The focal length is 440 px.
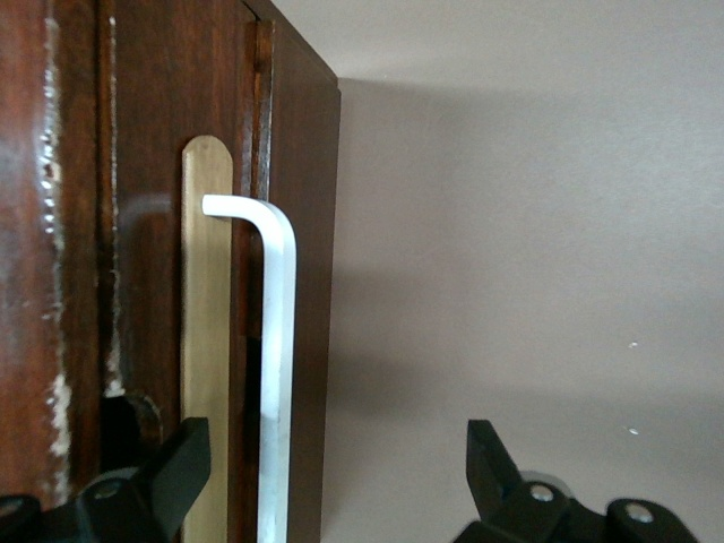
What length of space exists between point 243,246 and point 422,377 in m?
0.167

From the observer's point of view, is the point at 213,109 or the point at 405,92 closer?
the point at 213,109

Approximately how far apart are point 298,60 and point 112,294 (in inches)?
5.99

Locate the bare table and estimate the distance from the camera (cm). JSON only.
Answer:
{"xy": [532, 225], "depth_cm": 27.4}

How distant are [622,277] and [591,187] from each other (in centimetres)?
5.8

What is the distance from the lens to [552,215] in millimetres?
270

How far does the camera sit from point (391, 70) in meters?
0.286

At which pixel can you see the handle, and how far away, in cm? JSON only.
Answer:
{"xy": [275, 373], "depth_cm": 15.5}

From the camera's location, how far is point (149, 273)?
13.5 cm

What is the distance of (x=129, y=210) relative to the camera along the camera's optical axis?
0.125 m

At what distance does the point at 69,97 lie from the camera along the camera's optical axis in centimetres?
10.6

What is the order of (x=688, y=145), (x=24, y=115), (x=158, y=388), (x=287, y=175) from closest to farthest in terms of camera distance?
(x=24, y=115)
(x=158, y=388)
(x=287, y=175)
(x=688, y=145)

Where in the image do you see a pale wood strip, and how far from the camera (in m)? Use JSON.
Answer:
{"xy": [205, 339], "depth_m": 0.161}

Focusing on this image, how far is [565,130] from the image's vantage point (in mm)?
264

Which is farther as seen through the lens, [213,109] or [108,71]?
[213,109]

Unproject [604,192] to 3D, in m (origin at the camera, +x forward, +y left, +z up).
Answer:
(0.262, -0.144, 0.050)

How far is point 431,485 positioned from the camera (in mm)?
307

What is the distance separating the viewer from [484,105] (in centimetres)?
27.4

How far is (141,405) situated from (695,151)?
303 millimetres

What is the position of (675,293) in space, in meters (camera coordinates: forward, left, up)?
(0.257, -0.184, -0.010)
